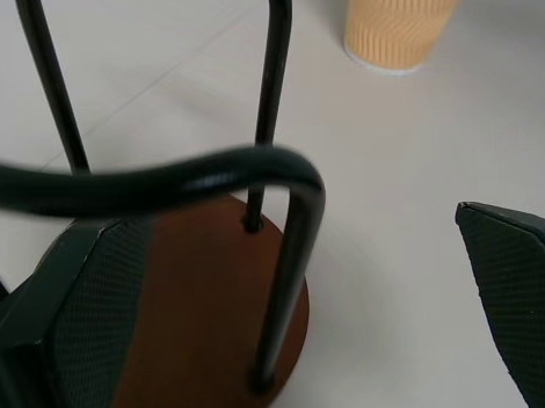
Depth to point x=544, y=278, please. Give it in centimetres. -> Its depth is about 7.4 cm.
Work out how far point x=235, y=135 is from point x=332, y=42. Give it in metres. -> They're about 0.113 m apart.
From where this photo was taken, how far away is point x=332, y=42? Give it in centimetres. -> That's 30.7 cm.
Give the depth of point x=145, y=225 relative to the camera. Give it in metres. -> Roughly 0.094 m.
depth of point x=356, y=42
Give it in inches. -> 11.4 in.
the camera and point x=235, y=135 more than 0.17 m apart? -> yes
